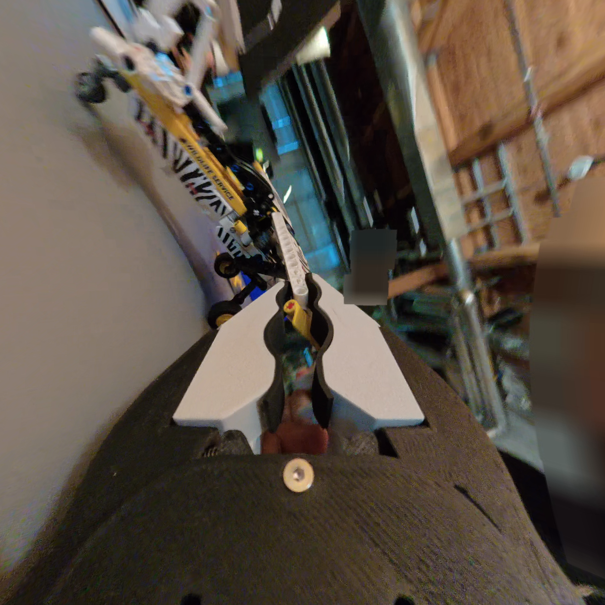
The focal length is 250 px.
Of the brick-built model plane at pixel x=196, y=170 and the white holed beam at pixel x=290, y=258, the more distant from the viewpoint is the brick-built model plane.
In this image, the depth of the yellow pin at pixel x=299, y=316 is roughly 11.8 cm.
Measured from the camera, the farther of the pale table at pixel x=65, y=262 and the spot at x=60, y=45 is the spot at x=60, y=45.
